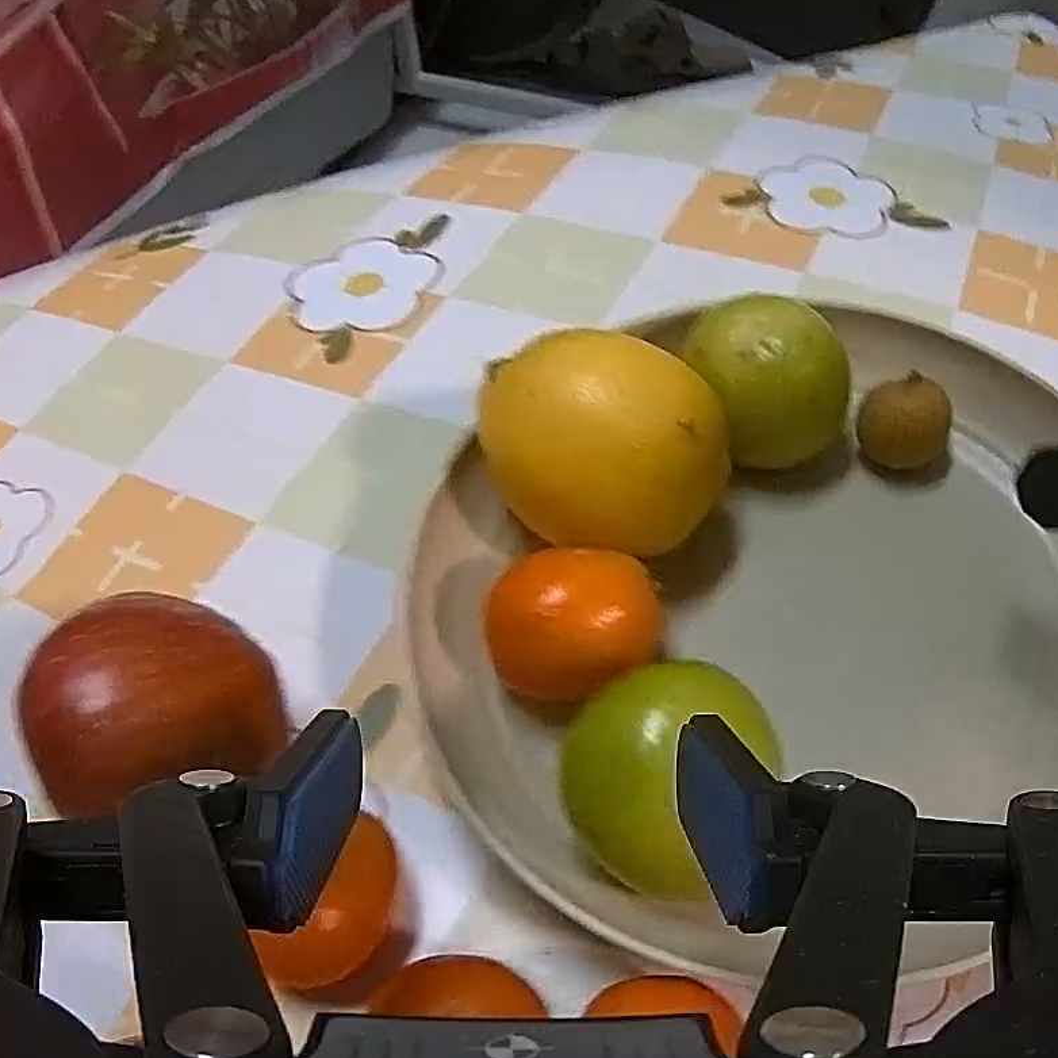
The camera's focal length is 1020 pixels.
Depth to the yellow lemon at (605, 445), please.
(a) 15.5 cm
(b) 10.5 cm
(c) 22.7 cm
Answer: (c) 22.7 cm
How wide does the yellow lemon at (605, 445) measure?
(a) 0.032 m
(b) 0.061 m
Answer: (b) 0.061 m
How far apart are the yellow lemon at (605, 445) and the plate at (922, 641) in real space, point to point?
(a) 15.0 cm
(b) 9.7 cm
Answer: (b) 9.7 cm
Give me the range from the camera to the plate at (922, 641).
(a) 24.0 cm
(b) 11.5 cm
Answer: (a) 24.0 cm
